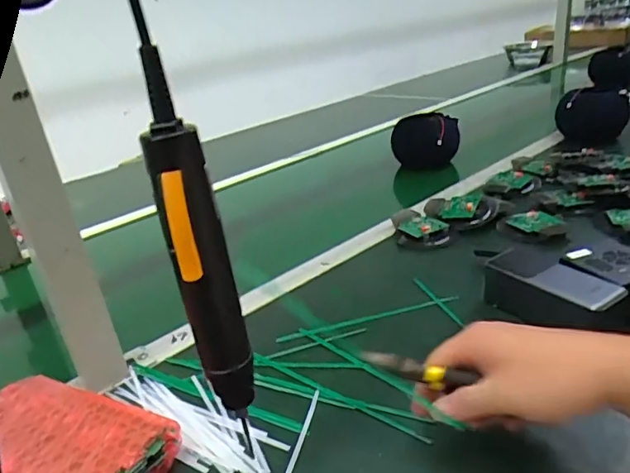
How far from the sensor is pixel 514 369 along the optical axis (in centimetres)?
33.1

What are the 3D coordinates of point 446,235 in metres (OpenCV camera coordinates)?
(0.186, -0.002, 0.711)

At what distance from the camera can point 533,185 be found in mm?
825

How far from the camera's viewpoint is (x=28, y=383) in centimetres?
49.0

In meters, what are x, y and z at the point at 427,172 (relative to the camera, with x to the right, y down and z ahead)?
(0.232, -0.132, 1.030)

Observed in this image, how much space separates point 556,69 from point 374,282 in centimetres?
160.8

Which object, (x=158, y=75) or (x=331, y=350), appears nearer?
(x=158, y=75)

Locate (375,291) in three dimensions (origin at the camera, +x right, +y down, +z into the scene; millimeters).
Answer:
(78, 71, 648)

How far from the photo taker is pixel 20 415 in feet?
1.432

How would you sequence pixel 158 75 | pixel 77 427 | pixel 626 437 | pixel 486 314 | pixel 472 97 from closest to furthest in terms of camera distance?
pixel 158 75 → pixel 626 437 → pixel 77 427 → pixel 486 314 → pixel 472 97

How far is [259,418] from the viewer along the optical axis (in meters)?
0.439

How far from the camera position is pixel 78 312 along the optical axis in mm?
479

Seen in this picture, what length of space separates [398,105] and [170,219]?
1.663 metres

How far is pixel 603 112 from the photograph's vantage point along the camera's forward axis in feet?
3.357

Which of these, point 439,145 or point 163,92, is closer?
point 163,92

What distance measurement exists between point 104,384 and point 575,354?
430 millimetres

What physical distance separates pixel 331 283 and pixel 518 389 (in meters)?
0.345

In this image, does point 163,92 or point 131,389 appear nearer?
point 163,92

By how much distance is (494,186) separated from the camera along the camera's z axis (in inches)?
33.17

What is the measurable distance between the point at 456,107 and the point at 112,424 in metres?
1.486

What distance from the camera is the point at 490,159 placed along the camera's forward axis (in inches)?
79.40

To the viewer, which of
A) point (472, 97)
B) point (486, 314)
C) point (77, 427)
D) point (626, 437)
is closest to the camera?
point (626, 437)

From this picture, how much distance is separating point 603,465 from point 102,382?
44.8 centimetres
